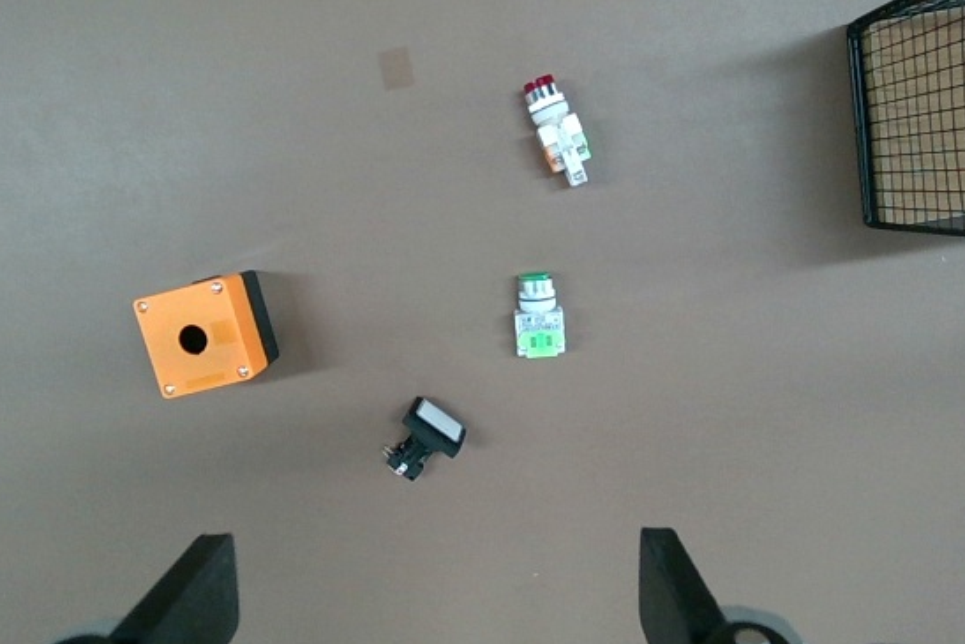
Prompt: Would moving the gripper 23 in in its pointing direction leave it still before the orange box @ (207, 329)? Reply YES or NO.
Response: NO

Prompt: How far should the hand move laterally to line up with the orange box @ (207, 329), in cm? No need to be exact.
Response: left 19

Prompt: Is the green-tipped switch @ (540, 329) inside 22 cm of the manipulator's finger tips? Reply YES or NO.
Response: NO

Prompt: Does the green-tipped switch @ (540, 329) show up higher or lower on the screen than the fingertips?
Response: higher

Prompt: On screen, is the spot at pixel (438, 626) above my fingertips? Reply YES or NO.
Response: NO

